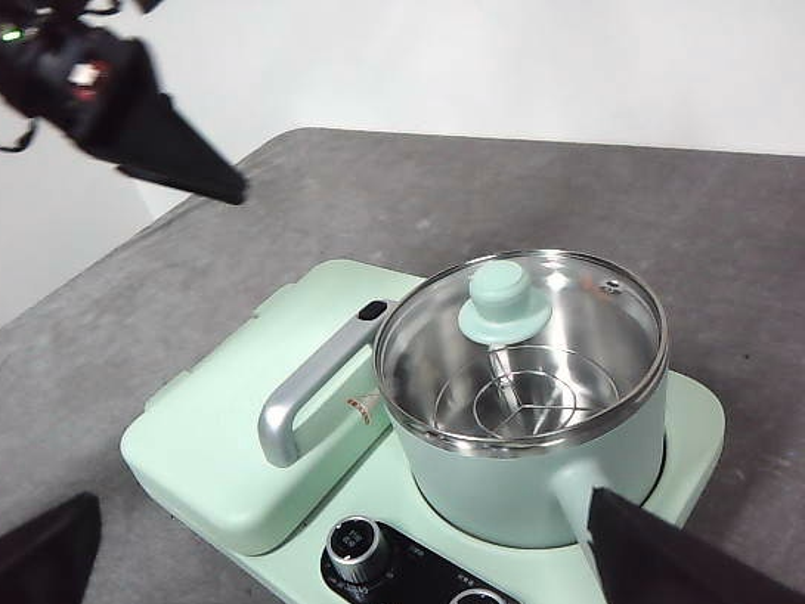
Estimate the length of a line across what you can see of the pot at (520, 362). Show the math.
Real size: about 20.5 cm
Edge pixels: (342, 327), (662, 442)
Size in the image = sqrt((662 - 342)^2 + (442 - 327)^2) = 340 px
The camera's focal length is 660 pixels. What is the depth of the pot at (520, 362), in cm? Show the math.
Distance = focal length * real size / size in the image = 660 * 20.5 / 340 = 39.8 cm
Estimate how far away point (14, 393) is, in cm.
75.6
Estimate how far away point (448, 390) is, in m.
0.398
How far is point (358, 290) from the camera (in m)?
0.539
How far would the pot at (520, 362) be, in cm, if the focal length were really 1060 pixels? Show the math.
Distance = focal length * real size / size in the image = 1060 * 20.5 / 340 = 63.9 cm
